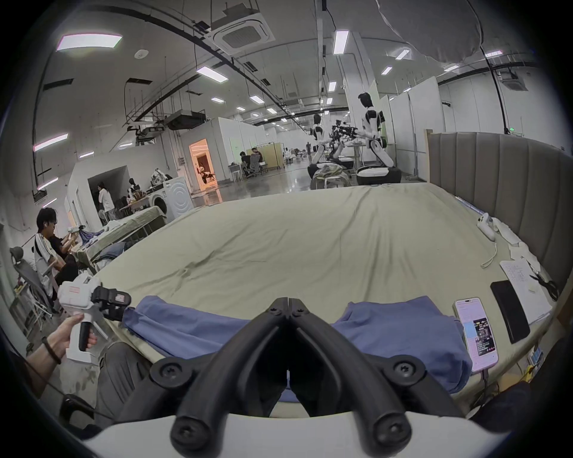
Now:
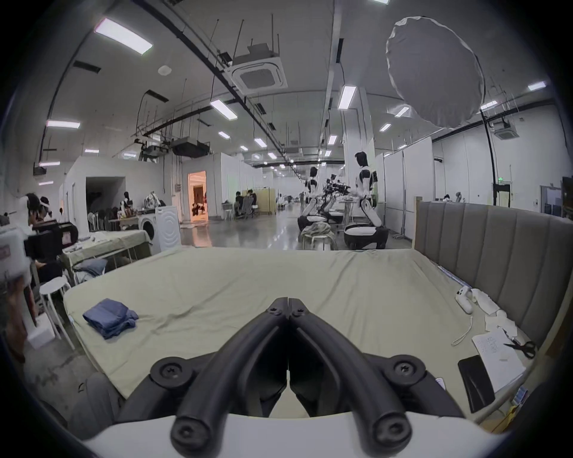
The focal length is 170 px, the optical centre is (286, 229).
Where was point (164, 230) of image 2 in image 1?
[175, 201]
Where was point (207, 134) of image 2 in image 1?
[200, 103]
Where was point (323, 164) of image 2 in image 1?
[326, 112]
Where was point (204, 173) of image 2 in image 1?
[205, 141]
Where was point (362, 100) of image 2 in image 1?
[358, 44]
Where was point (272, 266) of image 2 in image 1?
[288, 205]
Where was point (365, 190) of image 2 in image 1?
[373, 130]
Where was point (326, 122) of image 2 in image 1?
[323, 70]
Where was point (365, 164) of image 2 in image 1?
[370, 104]
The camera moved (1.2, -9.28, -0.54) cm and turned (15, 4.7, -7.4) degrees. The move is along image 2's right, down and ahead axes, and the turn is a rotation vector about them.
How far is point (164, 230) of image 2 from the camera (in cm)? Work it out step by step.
In image 1: (175, 201)
Lens distortion: too large to triangulate
Estimated depth ≈ 241.9 cm
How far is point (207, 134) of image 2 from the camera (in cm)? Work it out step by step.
In image 1: (200, 103)
Lens distortion: too large to triangulate
Estimated depth ≈ 648.1 cm
